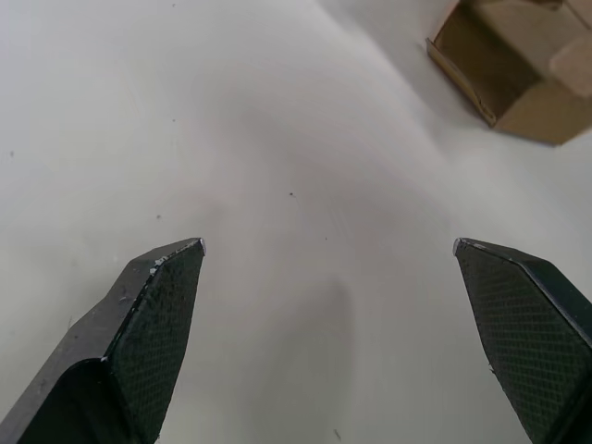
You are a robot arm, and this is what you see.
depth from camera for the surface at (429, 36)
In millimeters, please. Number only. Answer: 196
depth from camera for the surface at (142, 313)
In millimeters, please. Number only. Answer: 65
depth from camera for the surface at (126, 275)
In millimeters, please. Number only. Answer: 71
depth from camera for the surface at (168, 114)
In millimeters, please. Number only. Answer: 132
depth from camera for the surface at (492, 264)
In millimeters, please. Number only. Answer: 83
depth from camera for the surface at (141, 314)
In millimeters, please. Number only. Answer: 64
